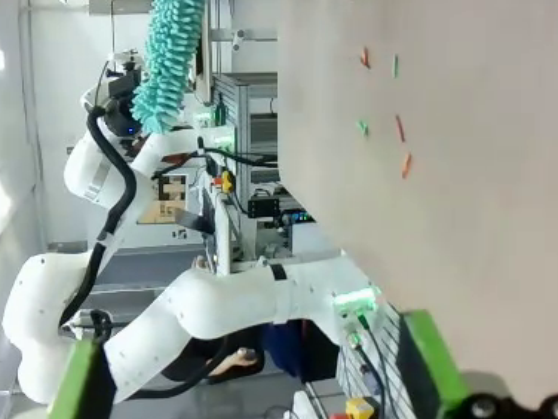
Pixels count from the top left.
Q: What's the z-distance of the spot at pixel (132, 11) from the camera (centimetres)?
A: Roughly 557.5 cm.
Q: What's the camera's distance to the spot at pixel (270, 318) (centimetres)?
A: Roughly 102.2 cm.
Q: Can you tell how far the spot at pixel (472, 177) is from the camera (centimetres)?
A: Roughly 47.7 cm.
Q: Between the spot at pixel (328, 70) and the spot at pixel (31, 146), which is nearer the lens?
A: The spot at pixel (328, 70).
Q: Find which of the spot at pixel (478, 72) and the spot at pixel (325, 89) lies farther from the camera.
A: The spot at pixel (325, 89).
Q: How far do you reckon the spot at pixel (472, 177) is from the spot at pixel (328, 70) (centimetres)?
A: Roughly 40.1 cm.
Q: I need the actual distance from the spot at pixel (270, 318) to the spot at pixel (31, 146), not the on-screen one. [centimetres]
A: Roughly 551.0 cm.
